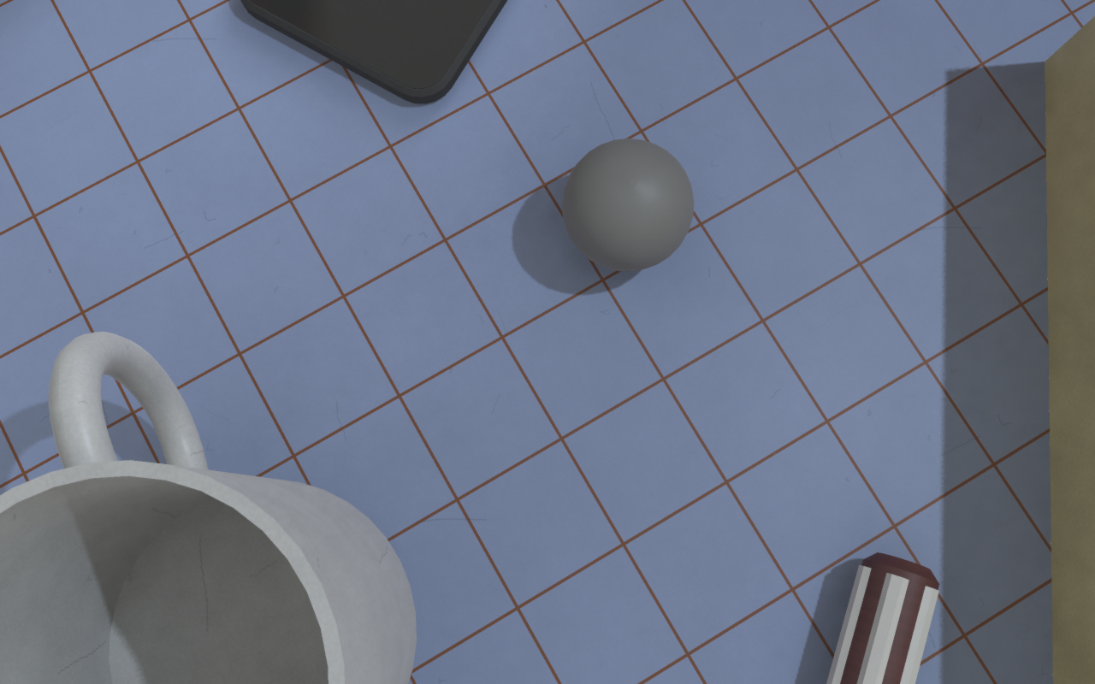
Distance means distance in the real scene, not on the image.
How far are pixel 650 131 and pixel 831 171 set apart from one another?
57 mm

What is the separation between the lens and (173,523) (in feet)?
0.86

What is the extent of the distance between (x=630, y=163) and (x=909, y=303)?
3.92 inches

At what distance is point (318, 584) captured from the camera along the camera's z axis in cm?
17.3

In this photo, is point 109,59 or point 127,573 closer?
point 127,573

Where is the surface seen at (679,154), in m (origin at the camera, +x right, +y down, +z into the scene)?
(0.041, -0.059, 0.289)

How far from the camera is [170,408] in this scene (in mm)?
242

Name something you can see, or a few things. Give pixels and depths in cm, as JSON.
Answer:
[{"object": "mug", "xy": [185, 558], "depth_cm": 26.2}]

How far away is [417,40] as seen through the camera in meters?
0.29

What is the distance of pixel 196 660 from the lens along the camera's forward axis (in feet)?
0.84

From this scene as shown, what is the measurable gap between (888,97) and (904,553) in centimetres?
14.1

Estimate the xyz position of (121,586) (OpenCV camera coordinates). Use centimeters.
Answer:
(-12.0, 6.8, 25.9)

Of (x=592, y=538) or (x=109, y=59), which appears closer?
(x=592, y=538)

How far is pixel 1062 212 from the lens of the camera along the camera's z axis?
276 millimetres

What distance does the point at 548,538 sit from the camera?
0.875ft

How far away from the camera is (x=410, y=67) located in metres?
0.28

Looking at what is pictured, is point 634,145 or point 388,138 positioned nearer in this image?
point 634,145

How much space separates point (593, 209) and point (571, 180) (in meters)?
0.01
